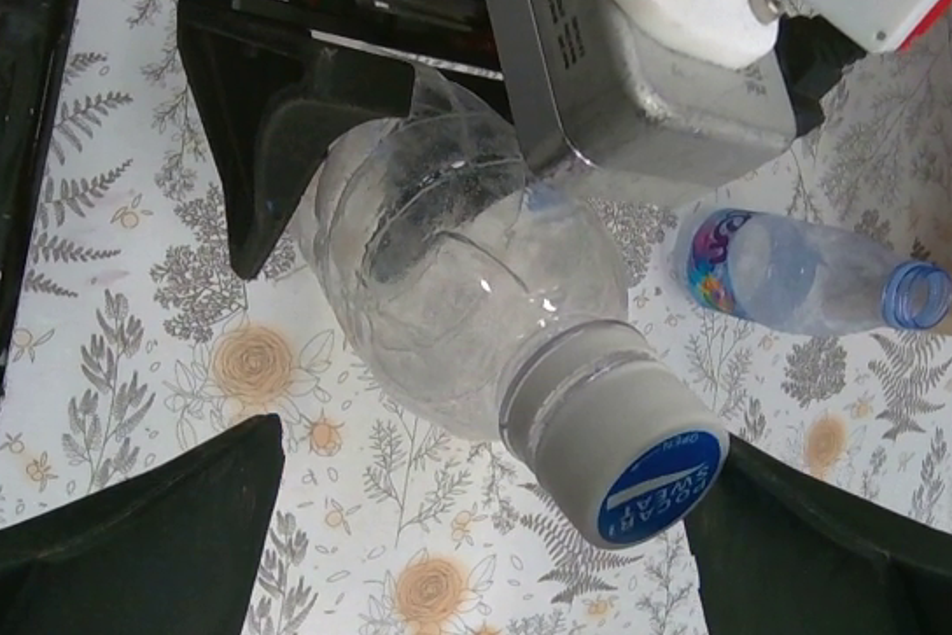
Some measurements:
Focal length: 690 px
**Question:** I'm about to grab the cap seen at (x=627, y=448). How wide is it? Give it in metres.
**Answer:** 0.036 meters

**Question:** So how far away from us is the blue label seen at (x=674, y=474) in this picture? Give it in metres.
**Answer:** 0.107 meters

**Question:** Estimate the camera's range to the cap seen at (x=627, y=448). Give it in metres.
**Answer:** 0.102 meters

**Question:** camera to the labelled bottle seen at (x=471, y=280) distance pls
Give it in metres.
**Answer:** 0.125 meters

